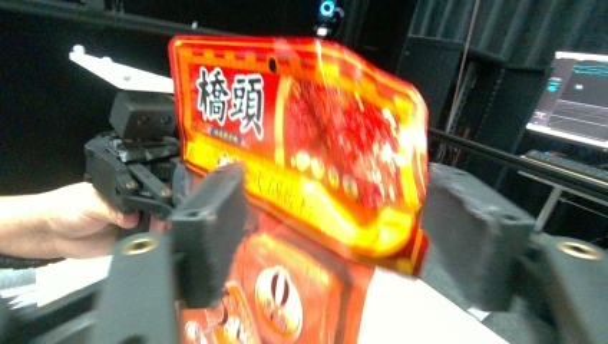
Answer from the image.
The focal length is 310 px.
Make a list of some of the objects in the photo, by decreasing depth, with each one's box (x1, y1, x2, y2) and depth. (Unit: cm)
1. computer monitor: [526, 52, 608, 149]; 130.6 cm
2. red food box: [169, 36, 427, 274]; 15.3 cm

